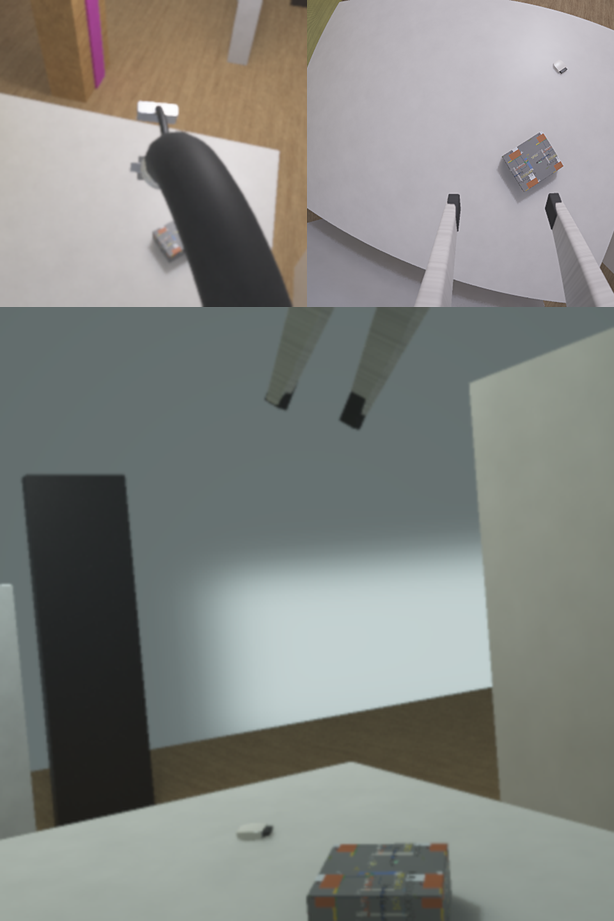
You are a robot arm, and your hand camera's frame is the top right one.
<question>From the spot at (419,264), how far is the box located at (532,161) (centimetres)?</question>
<answer>36.1 cm</answer>
<question>From the spot at (583,223), how far is the spot at (344,73) (centimetres)?</question>
<answer>75.3 cm</answer>
<question>From the spot at (609,14), how far is the plug located at (559,66) (centimetres)?</question>
<answer>136.2 cm</answer>
